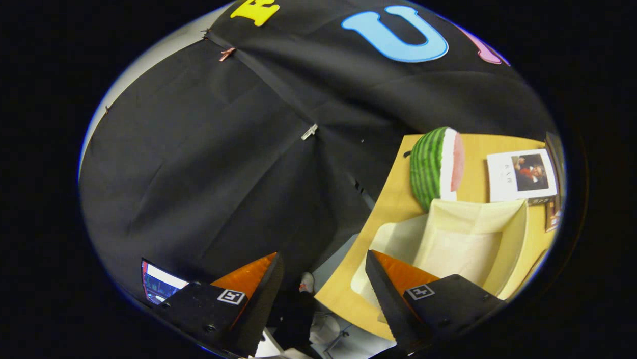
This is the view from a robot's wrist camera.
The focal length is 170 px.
<question>Who is nearer to the camera, the table near column 396, row 200 or the watermelon model near column 431, row 168?</question>
<answer>The watermelon model.</answer>
<question>If I'm looking through this camera, how far away is the spot at column 347, row 291?</question>
<answer>About 392 mm.</answer>
<question>Estimate the extra distance from the camera to the spot at column 381, row 178 compared with the spot at column 439, row 119.</question>
<answer>About 585 mm.</answer>
<question>please estimate depth for the spot at column 228, row 157</question>
<answer>About 677 mm.</answer>
<question>Which is nearer to the camera, would you say: the spot at column 394, row 220 or the spot at column 350, row 155?</question>
<answer>The spot at column 394, row 220.</answer>
<question>Please tell me the depth of the spot at column 216, row 89 as seen from the camera.</question>
<answer>About 580 mm.</answer>
